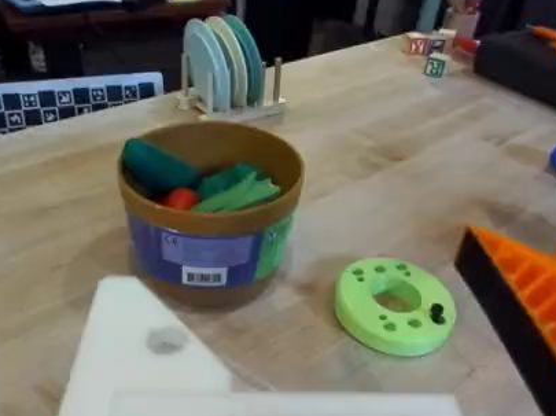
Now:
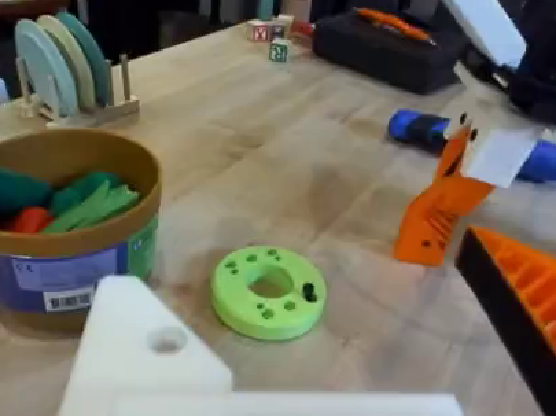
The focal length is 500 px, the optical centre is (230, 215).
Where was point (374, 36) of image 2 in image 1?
[547, 57]
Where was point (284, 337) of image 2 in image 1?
[405, 353]
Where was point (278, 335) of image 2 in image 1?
[397, 350]
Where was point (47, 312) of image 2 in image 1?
[182, 284]
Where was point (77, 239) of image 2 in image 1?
[220, 221]
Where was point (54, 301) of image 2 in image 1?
[190, 275]
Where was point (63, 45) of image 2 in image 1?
[226, 45]
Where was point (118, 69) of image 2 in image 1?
[271, 71]
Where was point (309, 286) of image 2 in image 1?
[438, 307]
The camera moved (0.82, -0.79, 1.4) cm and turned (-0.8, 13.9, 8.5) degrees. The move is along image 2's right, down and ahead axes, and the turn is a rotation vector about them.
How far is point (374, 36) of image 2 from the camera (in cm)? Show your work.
In image 1: (547, 57)
Lens distortion: small
Corrected for the turn = (547, 57) rotated by (0.8, -13.9, -8.5) degrees = (375, 34)
Shift in y = 34 - 36 = -2 px, too small to triangulate
Depth by eye ≈ 79.4 cm
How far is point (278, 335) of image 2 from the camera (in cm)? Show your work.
In image 1: (397, 350)
Lens distortion: small
Corrected for the turn = (397, 350) rotated by (0.8, -13.9, -8.5) degrees = (286, 320)
Shift in y = 320 - 335 = -15 px
Pixels from centre = 320 - 215 = 105 px
Depth = (focal length * move down - pixels from centre * move ahead) / shift = (500 * (-0.79) - 105 * 1.4) / (-15) = (-395 - 147) / (-15) = -542 / (-15) = 36.1 cm
